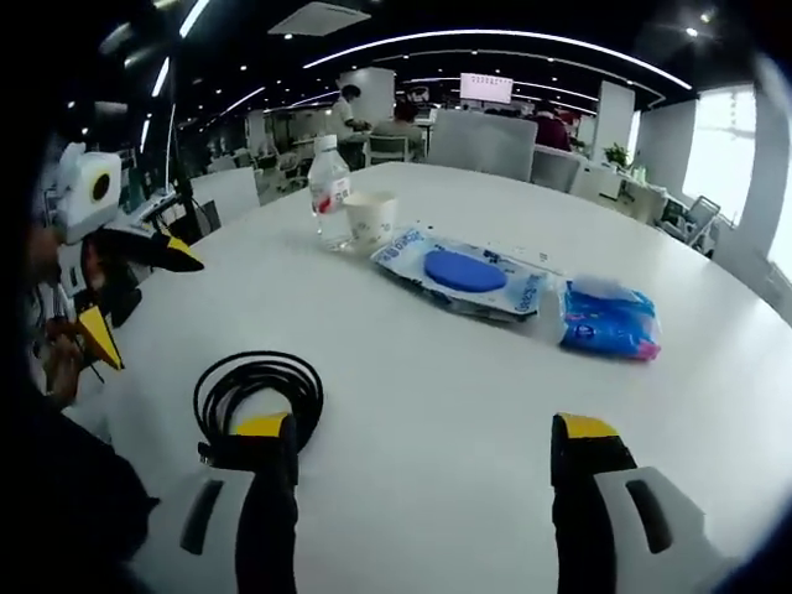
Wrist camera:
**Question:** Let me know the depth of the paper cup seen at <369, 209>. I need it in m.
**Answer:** 0.330 metres

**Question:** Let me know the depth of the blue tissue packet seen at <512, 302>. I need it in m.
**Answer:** 0.278 metres

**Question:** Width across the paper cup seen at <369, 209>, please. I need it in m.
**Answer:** 0.062 metres

